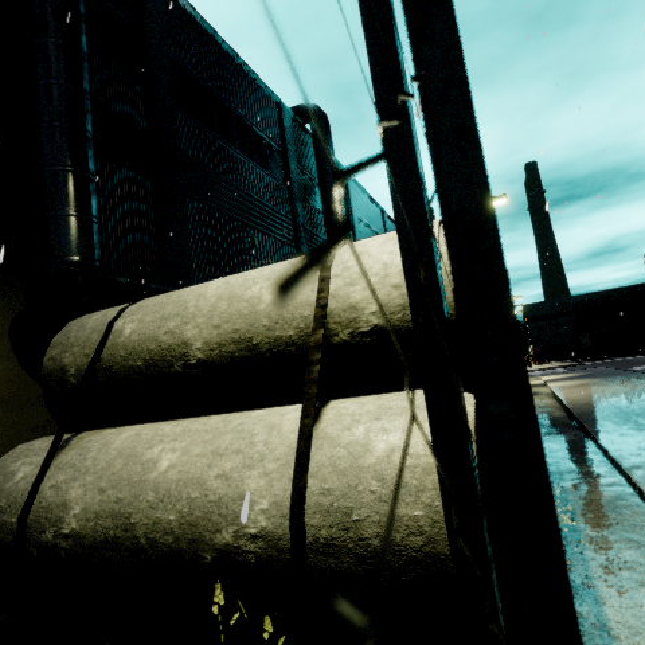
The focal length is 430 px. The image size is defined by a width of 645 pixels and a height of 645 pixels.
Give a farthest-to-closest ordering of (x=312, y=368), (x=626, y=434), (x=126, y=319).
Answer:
(x=626, y=434), (x=126, y=319), (x=312, y=368)

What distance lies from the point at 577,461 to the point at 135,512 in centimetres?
789

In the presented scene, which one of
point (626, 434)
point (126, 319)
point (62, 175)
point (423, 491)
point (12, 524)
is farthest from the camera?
point (626, 434)

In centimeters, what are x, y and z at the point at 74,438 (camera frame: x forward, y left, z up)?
(517, 291, -137)

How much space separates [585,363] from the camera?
178ft

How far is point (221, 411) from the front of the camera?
502 centimetres

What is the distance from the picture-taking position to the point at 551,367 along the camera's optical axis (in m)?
51.7

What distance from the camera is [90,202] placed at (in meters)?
7.92

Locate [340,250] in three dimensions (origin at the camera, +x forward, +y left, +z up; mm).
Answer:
(4676, -203, 781)

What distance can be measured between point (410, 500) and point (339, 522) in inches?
21.0

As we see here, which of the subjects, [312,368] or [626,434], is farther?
[626,434]

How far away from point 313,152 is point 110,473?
21.6 meters

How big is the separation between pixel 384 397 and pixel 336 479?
3.08 ft

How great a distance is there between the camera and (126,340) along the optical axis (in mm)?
5405

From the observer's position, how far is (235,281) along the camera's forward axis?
17.0 ft

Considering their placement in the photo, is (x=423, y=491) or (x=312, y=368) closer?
(x=423, y=491)

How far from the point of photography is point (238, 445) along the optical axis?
12.4ft

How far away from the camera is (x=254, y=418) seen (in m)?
4.11

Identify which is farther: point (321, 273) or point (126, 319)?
point (126, 319)

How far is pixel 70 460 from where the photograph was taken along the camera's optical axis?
184 inches

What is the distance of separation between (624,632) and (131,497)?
4.14 m

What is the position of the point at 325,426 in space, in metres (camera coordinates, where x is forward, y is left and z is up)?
(3.55, -0.03, -0.86)

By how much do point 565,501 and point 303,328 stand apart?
4.80 meters
